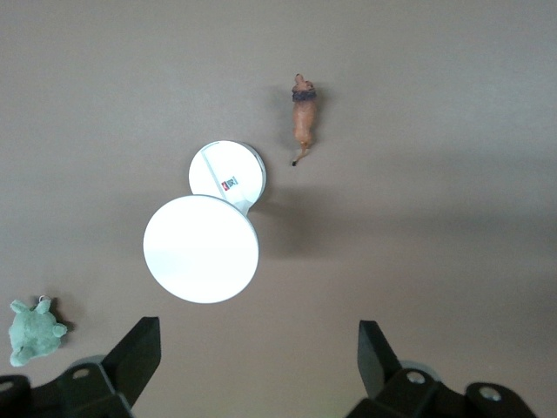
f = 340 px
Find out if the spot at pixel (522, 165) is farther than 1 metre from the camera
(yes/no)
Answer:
no
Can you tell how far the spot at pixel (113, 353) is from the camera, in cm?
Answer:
That's 11.9 centimetres.
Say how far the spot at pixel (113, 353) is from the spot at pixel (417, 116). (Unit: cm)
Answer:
Straight line: 50.5 centimetres.
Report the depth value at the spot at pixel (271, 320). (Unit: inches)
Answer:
Approximately 23.9 inches.
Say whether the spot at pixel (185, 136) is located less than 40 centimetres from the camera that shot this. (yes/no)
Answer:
no
